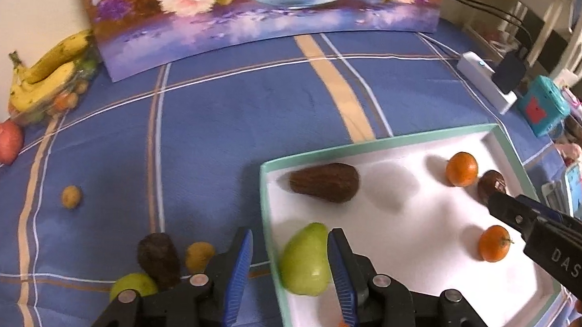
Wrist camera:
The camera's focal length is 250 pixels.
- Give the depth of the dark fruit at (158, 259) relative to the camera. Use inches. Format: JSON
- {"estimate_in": 6.0}
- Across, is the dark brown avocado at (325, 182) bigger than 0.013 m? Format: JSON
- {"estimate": true}
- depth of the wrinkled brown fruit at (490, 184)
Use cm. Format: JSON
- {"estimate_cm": 18.4}
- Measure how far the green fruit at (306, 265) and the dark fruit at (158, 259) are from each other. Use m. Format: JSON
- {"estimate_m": 0.105}
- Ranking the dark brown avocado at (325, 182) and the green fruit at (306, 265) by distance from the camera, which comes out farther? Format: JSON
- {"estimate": "dark brown avocado"}
